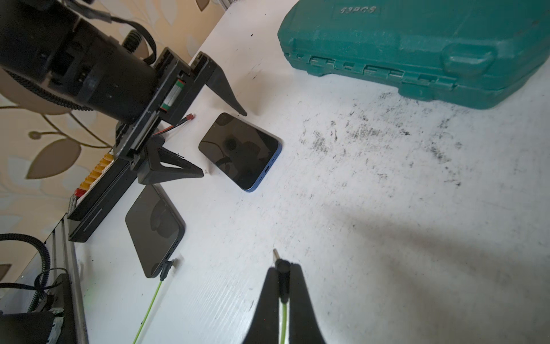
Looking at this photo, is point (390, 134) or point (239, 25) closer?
point (390, 134)

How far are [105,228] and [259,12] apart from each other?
53.3 centimetres

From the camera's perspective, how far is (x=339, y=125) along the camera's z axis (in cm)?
21.0

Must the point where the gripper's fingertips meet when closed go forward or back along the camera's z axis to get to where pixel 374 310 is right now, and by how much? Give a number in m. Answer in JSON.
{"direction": "forward", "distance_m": 0.038}

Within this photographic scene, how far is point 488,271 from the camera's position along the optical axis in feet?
0.381

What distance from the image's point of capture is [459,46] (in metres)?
0.129

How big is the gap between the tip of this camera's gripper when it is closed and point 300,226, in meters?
0.090

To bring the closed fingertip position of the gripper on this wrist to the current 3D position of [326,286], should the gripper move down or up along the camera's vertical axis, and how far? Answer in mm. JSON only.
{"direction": "down", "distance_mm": 36}

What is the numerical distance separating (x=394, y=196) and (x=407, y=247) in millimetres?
37

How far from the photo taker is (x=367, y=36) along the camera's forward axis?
6.74 inches

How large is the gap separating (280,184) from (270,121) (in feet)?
0.305

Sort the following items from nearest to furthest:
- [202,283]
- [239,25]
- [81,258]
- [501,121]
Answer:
[501,121], [202,283], [81,258], [239,25]

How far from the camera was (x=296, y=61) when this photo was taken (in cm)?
25.9

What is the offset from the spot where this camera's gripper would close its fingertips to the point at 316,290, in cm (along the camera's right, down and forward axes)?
(2.9, 4.0, 5.9)

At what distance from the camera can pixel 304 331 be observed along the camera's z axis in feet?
0.199

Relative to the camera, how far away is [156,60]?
204 mm

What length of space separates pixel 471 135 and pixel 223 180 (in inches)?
9.93

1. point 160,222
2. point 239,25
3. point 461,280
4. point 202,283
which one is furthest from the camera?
point 239,25

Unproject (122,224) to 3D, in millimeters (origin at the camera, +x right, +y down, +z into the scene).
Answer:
(-274, 91, 337)

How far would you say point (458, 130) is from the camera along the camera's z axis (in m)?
0.155

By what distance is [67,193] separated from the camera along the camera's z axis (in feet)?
1.587

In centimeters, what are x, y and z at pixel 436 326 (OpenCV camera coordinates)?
(9.5, 8.9, 11.7)

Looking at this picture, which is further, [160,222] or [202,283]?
[160,222]

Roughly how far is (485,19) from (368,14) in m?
0.086

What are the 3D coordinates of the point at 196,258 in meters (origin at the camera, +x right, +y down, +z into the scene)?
(-0.096, 0.097, 0.225)

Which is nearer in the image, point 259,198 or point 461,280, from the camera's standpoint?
point 461,280

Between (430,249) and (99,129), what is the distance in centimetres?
68.4
